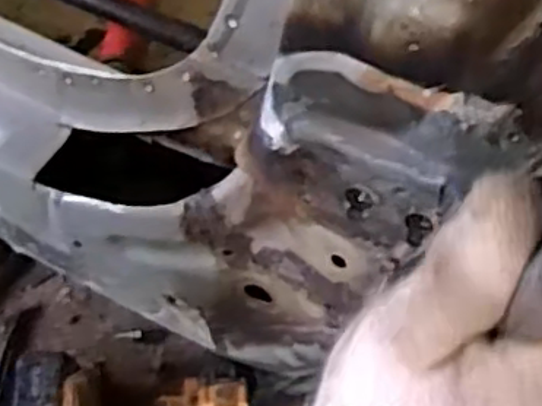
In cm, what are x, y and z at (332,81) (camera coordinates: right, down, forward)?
(2.6, -5.2, 35.6)

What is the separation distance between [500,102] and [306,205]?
12.0 cm

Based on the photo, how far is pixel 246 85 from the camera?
0.49m

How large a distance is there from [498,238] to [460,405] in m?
0.05

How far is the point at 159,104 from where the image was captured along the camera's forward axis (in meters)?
0.54

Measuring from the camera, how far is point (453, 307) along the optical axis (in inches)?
9.84

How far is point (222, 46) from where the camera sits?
477mm

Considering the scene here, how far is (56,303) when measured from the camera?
1.04 m

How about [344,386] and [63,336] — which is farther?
[63,336]

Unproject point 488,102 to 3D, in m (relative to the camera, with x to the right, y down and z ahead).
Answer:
(0.085, -0.040, 0.332)

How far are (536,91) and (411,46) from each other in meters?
0.05

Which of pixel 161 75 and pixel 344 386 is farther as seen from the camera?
pixel 161 75

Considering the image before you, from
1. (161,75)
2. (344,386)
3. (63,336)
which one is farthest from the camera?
(63,336)

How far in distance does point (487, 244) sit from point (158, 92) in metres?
0.33

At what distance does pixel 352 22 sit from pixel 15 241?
0.42 meters

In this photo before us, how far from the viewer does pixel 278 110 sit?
14.99 inches

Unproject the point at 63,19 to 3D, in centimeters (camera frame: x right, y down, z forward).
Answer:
(-21.2, -18.7, 84.4)

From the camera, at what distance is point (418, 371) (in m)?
0.25

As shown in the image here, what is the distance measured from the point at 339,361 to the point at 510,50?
0.423 ft

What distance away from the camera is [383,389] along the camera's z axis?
0.27 m

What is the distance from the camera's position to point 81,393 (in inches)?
35.45

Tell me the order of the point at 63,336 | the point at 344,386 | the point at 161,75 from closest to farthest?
the point at 344,386 < the point at 161,75 < the point at 63,336
